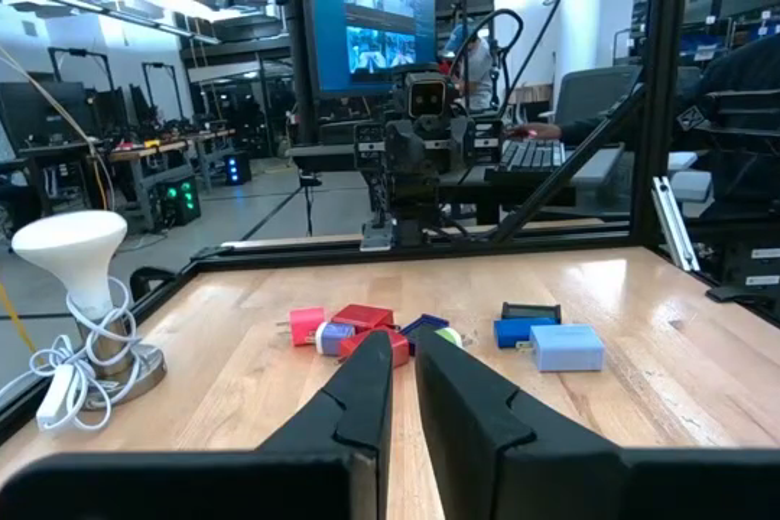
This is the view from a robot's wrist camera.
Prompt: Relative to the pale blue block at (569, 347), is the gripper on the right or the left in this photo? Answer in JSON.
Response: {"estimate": "left"}

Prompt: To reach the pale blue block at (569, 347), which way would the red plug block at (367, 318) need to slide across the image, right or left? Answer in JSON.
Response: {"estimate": "right"}

